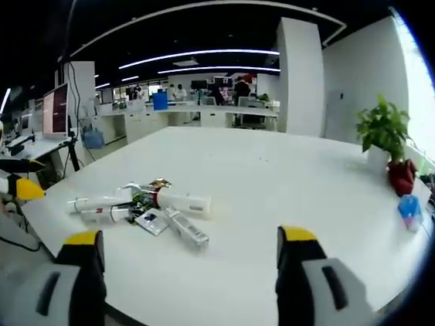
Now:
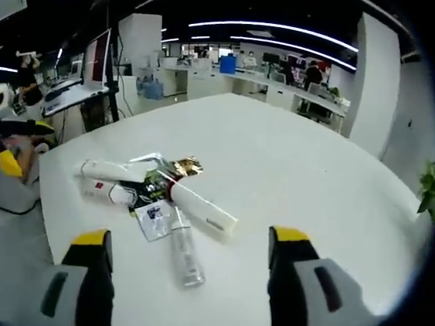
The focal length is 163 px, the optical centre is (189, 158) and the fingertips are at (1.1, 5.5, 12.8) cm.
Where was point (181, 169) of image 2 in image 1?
[155, 186]
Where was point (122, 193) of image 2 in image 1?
[121, 211]
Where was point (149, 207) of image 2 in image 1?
[145, 215]
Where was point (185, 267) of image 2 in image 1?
[191, 234]
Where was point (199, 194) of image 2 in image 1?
[177, 194]
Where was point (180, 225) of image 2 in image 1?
[174, 214]
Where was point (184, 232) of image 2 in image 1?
[179, 215]
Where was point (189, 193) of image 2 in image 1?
[170, 196]
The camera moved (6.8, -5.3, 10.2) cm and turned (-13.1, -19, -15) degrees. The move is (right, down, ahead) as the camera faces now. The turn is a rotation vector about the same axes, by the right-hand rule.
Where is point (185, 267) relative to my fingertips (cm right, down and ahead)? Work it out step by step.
In image 1: (191, 234)
Lens distortion: too large to triangulate
Estimated depth ≈ 15.8 cm
Right of the camera ≈ -0.4 cm
Down from the camera ≈ 12.6 cm
From the fingertips = (right, down, depth) - fingertips = (-0.4, 12.6, 15.8) - (1.1, 5.5, 12.8) = (-1.5, 7.1, 3.0) cm
Between the fingers? no
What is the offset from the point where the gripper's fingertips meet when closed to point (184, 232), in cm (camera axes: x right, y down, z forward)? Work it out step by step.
In image 1: (179, 215)
Lens distortion: small
Corrected for the turn = (179, 215) rotated by (13.1, 19, 15) degrees = (223, 179)
Disparity in y = 179 - 232 = -53 px
Pixels from centre = 179 - 158 = 21 px
Depth = (focal length · move down - pixels from centre · move ahead) / disparity = (163 · (-5.3) - 21 · 10.2) / (-53) = (-863.9 - 214.2) / (-53) = -1078.1 / (-53) = 20.3 cm
Right of the camera ≈ -0.7 cm
Down from the camera ≈ 9.9 cm
From the fingertips = (right, down, depth) - fingertips = (-0.7, 9.9, 20.3) - (1.1, 5.5, 12.8) = (-1.8, 4.4, 7.5) cm
Between the fingers? no
